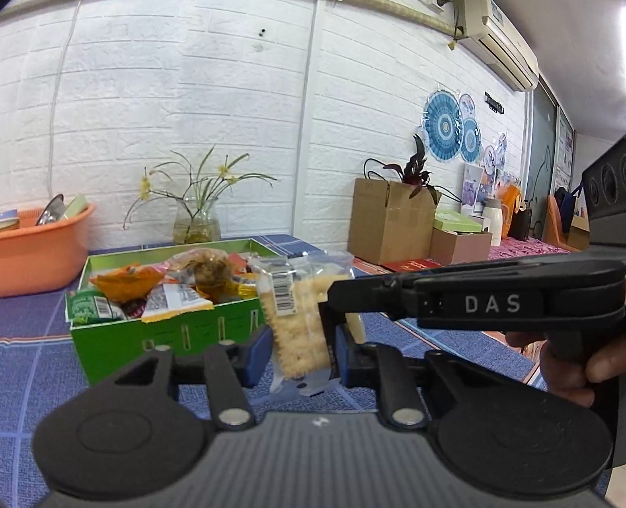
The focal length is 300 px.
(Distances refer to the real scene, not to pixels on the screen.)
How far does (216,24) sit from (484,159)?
1370mm

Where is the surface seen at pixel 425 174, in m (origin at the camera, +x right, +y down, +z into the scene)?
(0.343, -0.246, 0.839)

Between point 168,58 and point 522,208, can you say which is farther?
point 522,208

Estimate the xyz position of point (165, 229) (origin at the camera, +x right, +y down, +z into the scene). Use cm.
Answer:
(-36.3, -6.2, 66.2)

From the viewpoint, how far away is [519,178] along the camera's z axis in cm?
161.9

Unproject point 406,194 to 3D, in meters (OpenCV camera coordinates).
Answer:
(0.276, -0.175, 0.833)

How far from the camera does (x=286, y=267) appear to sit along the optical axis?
0.165 meters

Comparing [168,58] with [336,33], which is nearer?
[168,58]

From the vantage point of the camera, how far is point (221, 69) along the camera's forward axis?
23.91 inches

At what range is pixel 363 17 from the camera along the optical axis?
73.6 centimetres

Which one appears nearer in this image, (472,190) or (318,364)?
(318,364)

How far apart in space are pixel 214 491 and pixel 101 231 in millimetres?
731

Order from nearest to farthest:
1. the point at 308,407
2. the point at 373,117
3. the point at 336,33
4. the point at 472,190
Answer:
the point at 308,407
the point at 336,33
the point at 373,117
the point at 472,190

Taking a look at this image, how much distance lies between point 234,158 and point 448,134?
915mm

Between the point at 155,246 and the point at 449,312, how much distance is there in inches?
27.22

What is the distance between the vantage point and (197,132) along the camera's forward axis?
0.635 meters

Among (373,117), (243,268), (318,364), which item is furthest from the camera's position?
(373,117)

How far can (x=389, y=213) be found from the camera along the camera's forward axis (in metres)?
0.826

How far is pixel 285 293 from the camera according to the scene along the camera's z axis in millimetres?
155

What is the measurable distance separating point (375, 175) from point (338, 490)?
978mm

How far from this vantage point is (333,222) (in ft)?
3.031

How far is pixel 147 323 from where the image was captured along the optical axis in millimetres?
225

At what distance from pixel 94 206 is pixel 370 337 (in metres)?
0.562
